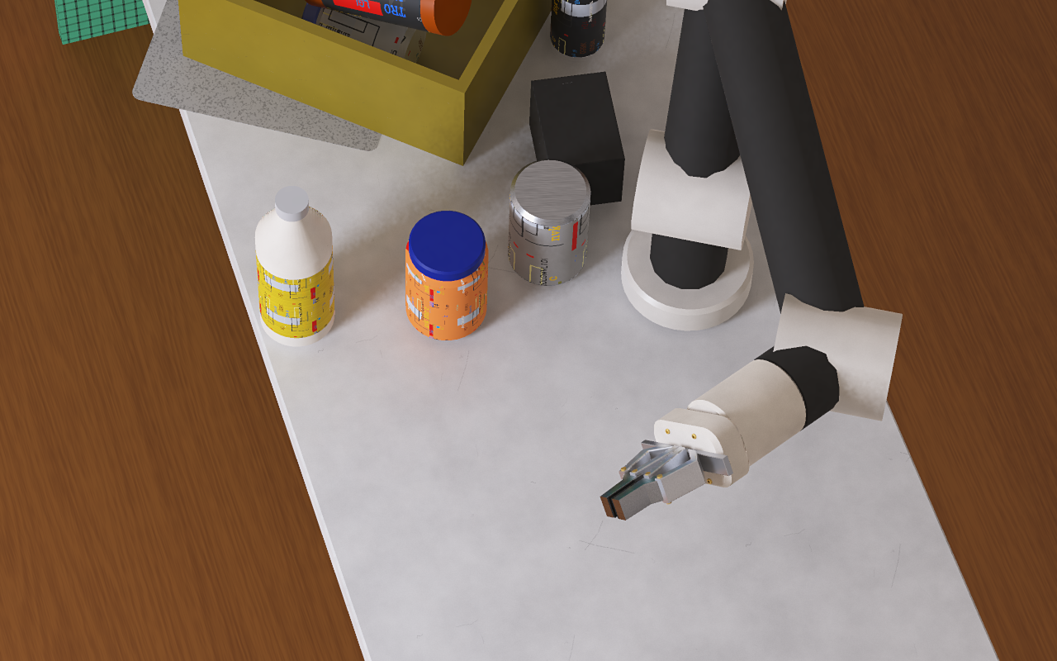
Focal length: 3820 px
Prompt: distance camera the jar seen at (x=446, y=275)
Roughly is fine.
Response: 11 feet

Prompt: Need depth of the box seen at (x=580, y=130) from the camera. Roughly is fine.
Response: 12 feet

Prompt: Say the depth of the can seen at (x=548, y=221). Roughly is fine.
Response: 11 feet

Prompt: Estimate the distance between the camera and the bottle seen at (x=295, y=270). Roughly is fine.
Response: 11 feet

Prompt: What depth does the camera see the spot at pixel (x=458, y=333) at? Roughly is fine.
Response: 12 feet

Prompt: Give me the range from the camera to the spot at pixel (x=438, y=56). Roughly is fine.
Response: 12 feet

